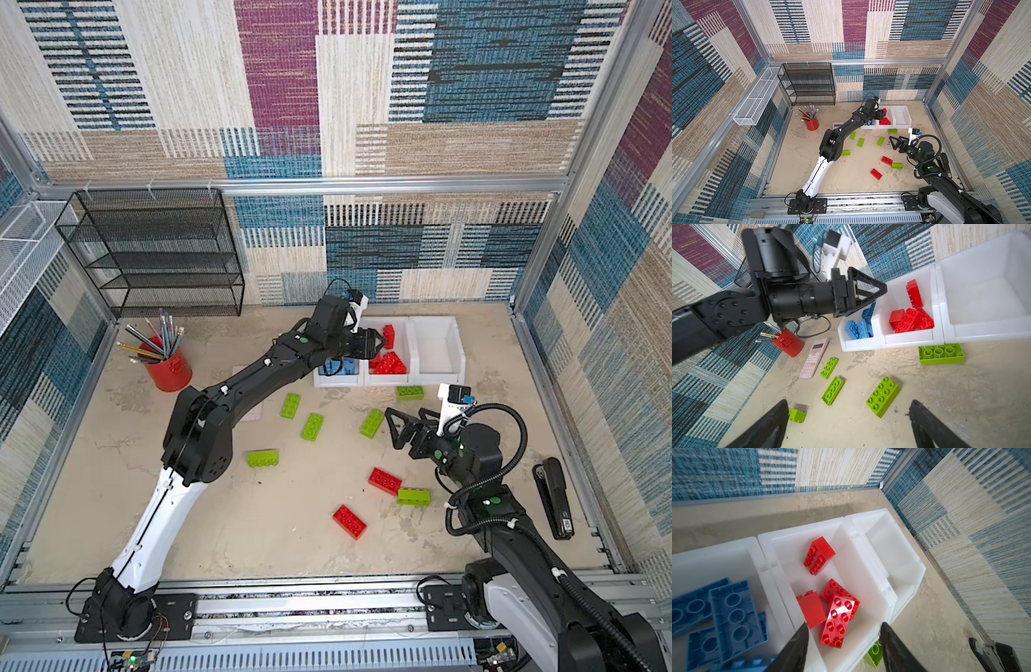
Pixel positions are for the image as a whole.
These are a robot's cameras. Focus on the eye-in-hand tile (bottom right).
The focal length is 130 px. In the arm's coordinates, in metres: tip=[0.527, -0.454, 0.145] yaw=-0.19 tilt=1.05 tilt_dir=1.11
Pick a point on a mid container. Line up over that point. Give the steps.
Mid container: at (858, 572)
Where the gripper would land: (809, 631)
Gap right in the picture ≈ 0.054 m
Gap up in the picture ≈ 0.075 m
Picture right, in the arm's axes = (cos(yaw), sin(yaw)) = (cos(-0.19), sin(-0.19)) = (0.982, -0.189)
Picture up, in the arm's axes = (-sin(yaw), cos(yaw)) = (0.189, 0.982)
Move = gap right · picture right + gap up · picture up = 0.054 · (0.982, -0.189) + 0.075 · (0.189, 0.982) = (0.067, 0.063) m
New position = tip + move = (0.527, -0.454) + (0.067, 0.063) = (0.594, -0.391) m
Distance to move = √(0.067² + 0.063²) = 0.092 m
Lined up before moving (within 0.02 m)? 0.092 ≥ 0.02, so no
